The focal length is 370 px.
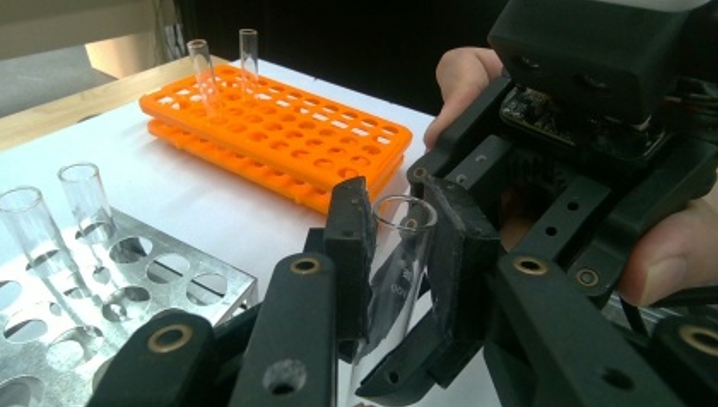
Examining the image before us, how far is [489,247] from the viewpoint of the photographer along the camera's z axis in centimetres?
7.5

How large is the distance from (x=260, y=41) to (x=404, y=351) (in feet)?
4.62

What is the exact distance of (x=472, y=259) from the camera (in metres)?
0.07

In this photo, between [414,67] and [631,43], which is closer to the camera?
[631,43]

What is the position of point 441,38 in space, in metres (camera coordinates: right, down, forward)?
(0.223, -0.444, 0.995)

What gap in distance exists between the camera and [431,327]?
0.09 m

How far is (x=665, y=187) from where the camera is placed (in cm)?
9.7

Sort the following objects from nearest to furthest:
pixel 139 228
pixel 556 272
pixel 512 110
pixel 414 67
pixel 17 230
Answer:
pixel 556 272 < pixel 512 110 < pixel 17 230 < pixel 139 228 < pixel 414 67

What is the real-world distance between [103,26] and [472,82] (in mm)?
1756

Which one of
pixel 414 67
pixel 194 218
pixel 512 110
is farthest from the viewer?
pixel 414 67

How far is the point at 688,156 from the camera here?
100mm

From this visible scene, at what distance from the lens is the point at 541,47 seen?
0.09 m

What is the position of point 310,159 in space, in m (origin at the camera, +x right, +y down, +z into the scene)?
(-0.040, -0.036, 0.308)

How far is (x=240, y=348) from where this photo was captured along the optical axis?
69 millimetres

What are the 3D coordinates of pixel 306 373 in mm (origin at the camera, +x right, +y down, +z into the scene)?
(-7, 22, 49)

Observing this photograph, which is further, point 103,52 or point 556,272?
point 103,52

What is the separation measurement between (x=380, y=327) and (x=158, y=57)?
1.88 metres

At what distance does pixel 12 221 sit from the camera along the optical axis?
0.14m

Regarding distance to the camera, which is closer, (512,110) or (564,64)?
(564,64)

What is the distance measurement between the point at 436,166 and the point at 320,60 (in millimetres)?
1199

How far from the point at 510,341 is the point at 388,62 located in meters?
1.13

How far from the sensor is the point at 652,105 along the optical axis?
9.1cm

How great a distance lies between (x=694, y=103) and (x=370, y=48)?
110.6 centimetres
